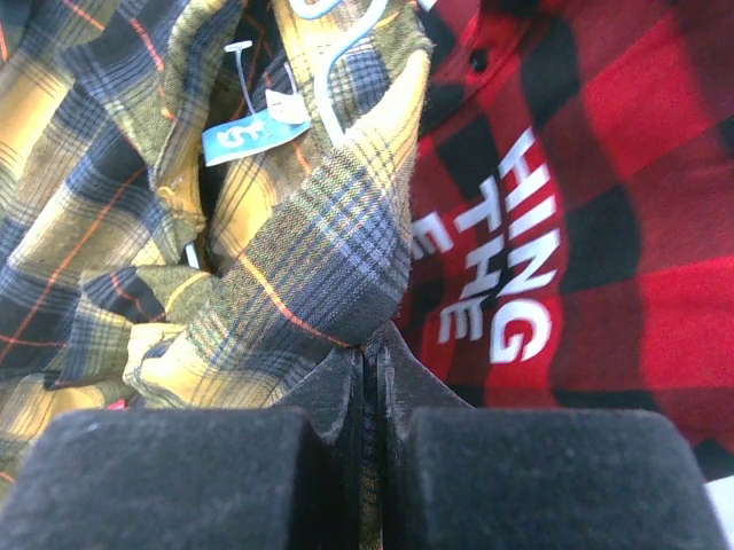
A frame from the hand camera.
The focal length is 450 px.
> Estimate the depth separation of the blue tag at pixel (235, 136) relative to the surface at (697, 46). In centimetres, please. Answer in JSON.
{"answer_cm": 3.3}
> Would you say the surface at (703, 92) lies more than 22 centimetres from where the camera is? Answer in JSON.
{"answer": false}
> Who's closer to the camera, the surface at (696, 235) or the surface at (535, 166)? Answer in JSON.
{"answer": "surface at (696, 235)"}
> For this image, determine the depth of the surface at (546, 377). In centimetres, please. Answer in JSON.
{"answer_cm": 17.9}
> Checking: how far is the surface at (696, 227) from my camera right now (centimetres)? Answer in JSON.
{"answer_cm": 13.7}
> Find the distance between the surface at (329, 272) and the camera. In centimetres, please. Answer in JSON.
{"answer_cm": 9.9}
